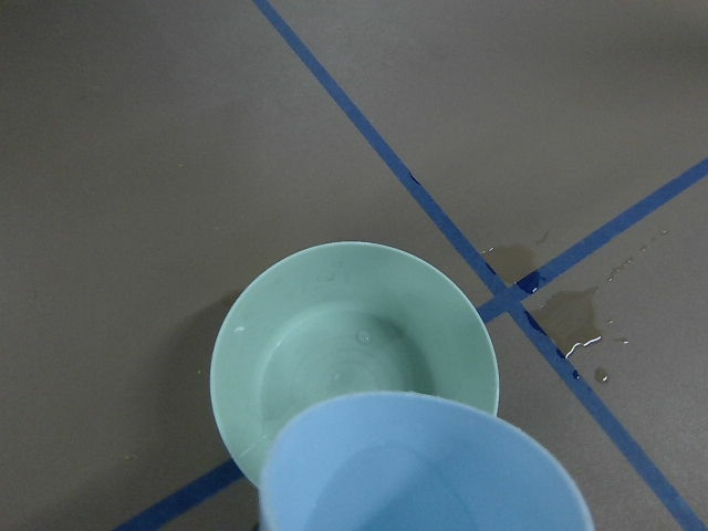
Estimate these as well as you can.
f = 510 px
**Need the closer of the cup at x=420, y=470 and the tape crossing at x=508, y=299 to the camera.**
cup

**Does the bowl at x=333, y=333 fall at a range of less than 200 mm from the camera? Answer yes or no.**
No.

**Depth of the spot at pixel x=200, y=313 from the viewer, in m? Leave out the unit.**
0.266

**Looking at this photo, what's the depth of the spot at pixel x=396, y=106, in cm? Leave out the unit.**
34.9

